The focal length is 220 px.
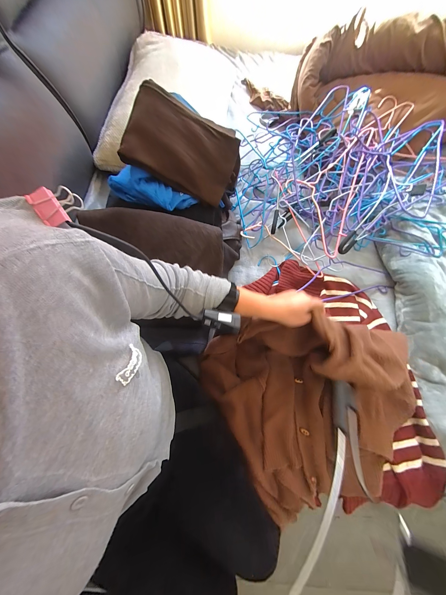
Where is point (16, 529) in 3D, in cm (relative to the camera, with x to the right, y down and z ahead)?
(-15.1, 16.9, 16.0)

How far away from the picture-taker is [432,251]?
2.059 feet

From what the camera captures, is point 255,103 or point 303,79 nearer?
point 303,79

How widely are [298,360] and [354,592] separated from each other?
866 mm

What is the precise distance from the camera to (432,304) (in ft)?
1.82

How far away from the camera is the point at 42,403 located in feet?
0.56

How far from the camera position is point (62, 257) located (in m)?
0.19

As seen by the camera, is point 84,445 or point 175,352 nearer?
point 84,445

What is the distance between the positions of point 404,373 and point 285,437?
29.1 cm

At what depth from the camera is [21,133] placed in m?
0.50

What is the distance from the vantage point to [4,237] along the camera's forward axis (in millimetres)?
159

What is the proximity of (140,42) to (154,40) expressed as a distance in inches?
2.25

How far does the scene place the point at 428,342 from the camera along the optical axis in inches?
21.28

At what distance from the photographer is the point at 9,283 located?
0.507 feet

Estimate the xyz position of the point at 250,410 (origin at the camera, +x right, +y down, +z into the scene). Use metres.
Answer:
(0.062, 0.259, 0.503)

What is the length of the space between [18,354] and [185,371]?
0.42m

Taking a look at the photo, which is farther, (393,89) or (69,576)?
(393,89)

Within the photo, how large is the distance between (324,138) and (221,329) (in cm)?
66.6

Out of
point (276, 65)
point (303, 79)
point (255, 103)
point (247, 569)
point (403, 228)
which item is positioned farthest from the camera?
point (276, 65)

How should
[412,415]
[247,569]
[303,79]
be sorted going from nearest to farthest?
[247,569]
[412,415]
[303,79]

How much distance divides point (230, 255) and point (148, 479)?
53.0cm

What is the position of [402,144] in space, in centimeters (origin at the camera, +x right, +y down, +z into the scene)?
(55.1, -47.0, 67.4)

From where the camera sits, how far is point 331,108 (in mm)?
743
